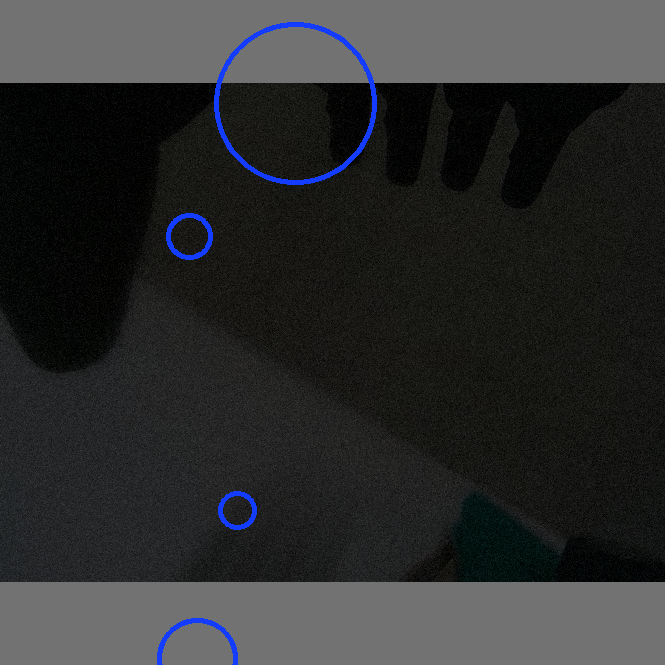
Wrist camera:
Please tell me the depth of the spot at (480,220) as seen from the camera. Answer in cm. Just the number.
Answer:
59.4
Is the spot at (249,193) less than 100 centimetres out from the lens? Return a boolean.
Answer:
true
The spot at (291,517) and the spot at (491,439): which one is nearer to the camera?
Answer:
spot at (291,517)
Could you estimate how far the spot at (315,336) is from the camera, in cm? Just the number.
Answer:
69.2
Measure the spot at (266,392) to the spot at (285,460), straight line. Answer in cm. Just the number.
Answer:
13.0
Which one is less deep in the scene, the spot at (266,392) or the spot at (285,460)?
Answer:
spot at (285,460)
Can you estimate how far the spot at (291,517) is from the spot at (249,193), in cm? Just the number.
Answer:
50.2
